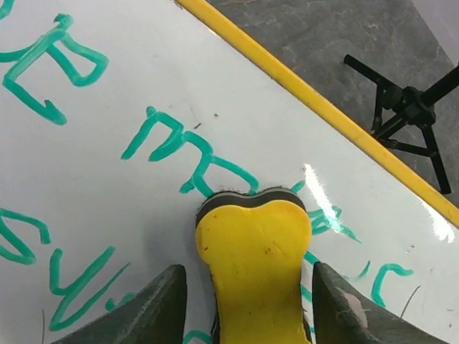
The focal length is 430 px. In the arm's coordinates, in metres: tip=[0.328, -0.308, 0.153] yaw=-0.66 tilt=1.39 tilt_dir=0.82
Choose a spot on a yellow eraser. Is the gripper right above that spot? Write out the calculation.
Yellow eraser: at (251, 225)
Spot straight below the gripper: (248, 274)
Offset right in the picture ≈ -0.008 m
Offset up in the picture ≈ 0.009 m
Picture right, in the arm's axes = (cos(yaw), sin(yaw)) = (cos(-0.66), sin(-0.66)) = (0.790, -0.613)
Picture up, in the arm's axes = (-sin(yaw), cos(yaw)) = (0.613, 0.790)
Move = offset right × picture right + offset up × picture up = -0.008 × (0.790, -0.613) + 0.009 × (0.613, 0.790) = (-0.001, 0.012) m
Goal = tip + move = (0.328, -0.308) + (-0.001, 0.012) = (0.327, -0.296) m
Distance to move = √((-0.001)² + 0.012²) = 0.012 m
Lined up (within 0.02 m)? 0.012 < 0.02, so yes
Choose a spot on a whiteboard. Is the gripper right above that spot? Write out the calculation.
Whiteboard: at (49, 112)
Spot straight below the gripper: (248, 274)
Offset right in the picture ≈ -0.075 m
Offset up in the picture ≈ 0.056 m
Picture right, in the arm's axes = (cos(yaw), sin(yaw)) = (cos(-0.66), sin(-0.66)) = (0.790, -0.613)
Picture up, in the arm's axes = (-sin(yaw), cos(yaw)) = (0.613, 0.790)
Move = offset right × picture right + offset up × picture up = -0.075 × (0.790, -0.613) + 0.056 × (0.613, 0.790) = (-0.025, 0.090) m
Goal = tip + move = (0.328, -0.308) + (-0.025, 0.090) = (0.303, -0.218) m
Distance to move = √((-0.025)² + 0.090²) = 0.093 m
Lined up (within 0.02 m)? 0.093 ≥ 0.02, so no
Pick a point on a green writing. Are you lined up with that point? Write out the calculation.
Green writing: at (23, 257)
Spot straight below the gripper: (248, 274)
Offset right in the picture ≈ -0.074 m
Offset up in the picture ≈ 0.014 m
Picture right, in the arm's axes = (cos(yaw), sin(yaw)) = (cos(-0.66), sin(-0.66)) = (0.790, -0.613)
Picture up, in the arm's axes = (-sin(yaw), cos(yaw)) = (0.613, 0.790)
Move = offset right × picture right + offset up × picture up = -0.074 × (0.790, -0.613) + 0.014 × (0.613, 0.790) = (-0.050, 0.056) m
Goal = tip + move = (0.328, -0.308) + (-0.050, 0.056) = (0.278, -0.252) m
Distance to move = √((-0.050)² + 0.056²) = 0.075 m
Lined up (within 0.02 m)? 0.075 ≥ 0.02, so no
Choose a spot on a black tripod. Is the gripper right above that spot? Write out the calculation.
Black tripod: at (410, 102)
Spot straight below the gripper: (248, 274)
Offset right in the picture ≈ 0.194 m
Offset up in the picture ≈ 0.219 m
Picture right, in the arm's axes = (cos(yaw), sin(yaw)) = (cos(-0.66), sin(-0.66)) = (0.790, -0.613)
Picture up, in the arm's axes = (-sin(yaw), cos(yaw)) = (0.613, 0.790)
Move = offset right × picture right + offset up × picture up = 0.194 × (0.790, -0.613) + 0.219 × (0.613, 0.790) = (0.288, 0.054) m
Goal = tip + move = (0.328, -0.308) + (0.288, 0.054) = (0.616, -0.254) m
Distance to move = √(0.288² + 0.054²) = 0.293 m
Lined up (within 0.02 m)? 0.293 ≥ 0.02, so no
